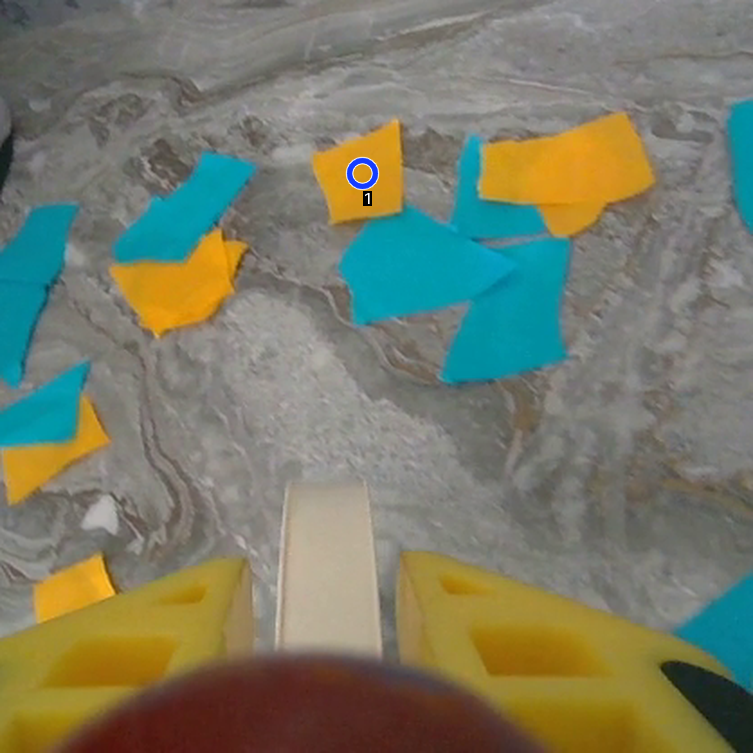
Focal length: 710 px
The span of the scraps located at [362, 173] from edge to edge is 4.5 cm.
